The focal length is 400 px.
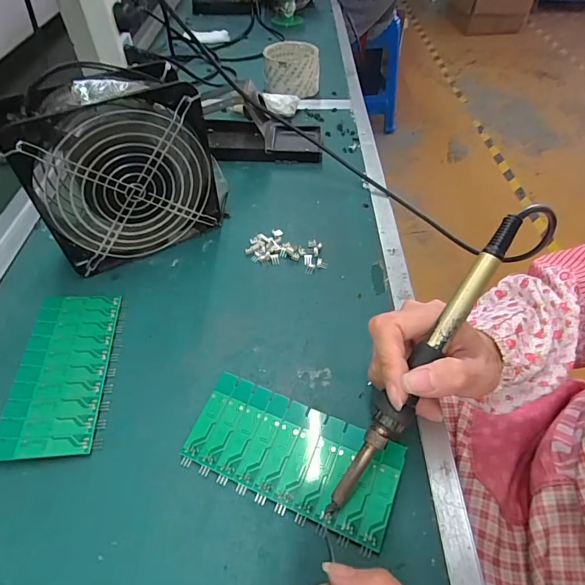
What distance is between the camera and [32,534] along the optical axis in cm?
24.3

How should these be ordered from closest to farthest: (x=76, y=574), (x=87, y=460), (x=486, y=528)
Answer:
(x=76, y=574) → (x=87, y=460) → (x=486, y=528)

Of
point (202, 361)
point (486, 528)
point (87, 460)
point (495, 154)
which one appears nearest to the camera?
point (87, 460)

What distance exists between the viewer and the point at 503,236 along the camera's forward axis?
0.738 feet

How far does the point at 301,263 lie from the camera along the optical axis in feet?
1.280

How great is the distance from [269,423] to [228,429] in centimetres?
2.9

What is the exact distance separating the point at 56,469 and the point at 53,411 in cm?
4.0

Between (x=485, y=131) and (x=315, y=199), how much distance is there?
2.158 metres

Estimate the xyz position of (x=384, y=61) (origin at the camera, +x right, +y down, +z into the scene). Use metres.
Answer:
(0.486, -1.226, 2.111)

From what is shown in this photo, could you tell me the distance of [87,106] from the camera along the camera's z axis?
28.5 centimetres

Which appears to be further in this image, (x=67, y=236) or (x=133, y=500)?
(x=67, y=236)

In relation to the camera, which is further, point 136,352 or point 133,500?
point 136,352

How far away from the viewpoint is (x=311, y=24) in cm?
85.9

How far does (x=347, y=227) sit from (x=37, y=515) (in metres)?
0.349

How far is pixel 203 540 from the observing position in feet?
0.790

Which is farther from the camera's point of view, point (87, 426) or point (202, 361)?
point (202, 361)

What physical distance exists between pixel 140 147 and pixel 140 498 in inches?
10.25

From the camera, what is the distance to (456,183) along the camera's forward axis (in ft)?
6.101

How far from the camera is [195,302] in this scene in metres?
0.363

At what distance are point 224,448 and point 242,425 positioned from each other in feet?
0.062

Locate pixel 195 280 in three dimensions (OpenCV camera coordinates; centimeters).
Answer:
(-9.3, -1.1, 37.8)

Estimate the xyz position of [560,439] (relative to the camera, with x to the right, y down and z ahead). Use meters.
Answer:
(0.251, 0.137, 0.372)

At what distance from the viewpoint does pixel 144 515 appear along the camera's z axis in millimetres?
250
